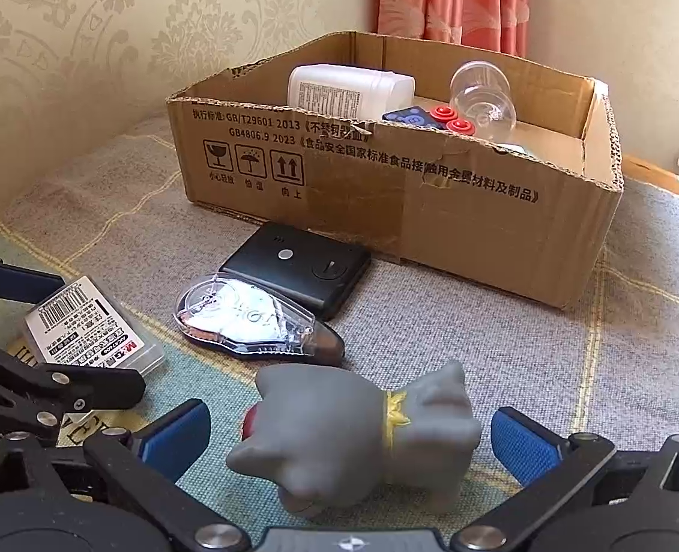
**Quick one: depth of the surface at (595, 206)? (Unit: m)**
0.168 meters

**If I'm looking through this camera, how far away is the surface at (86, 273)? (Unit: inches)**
9.6 inches

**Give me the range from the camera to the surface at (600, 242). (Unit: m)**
0.177 meters

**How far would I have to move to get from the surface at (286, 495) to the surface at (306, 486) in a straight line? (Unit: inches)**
0.4 inches

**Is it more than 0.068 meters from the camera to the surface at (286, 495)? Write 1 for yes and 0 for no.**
1

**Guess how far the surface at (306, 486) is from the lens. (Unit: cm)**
10.6 centimeters

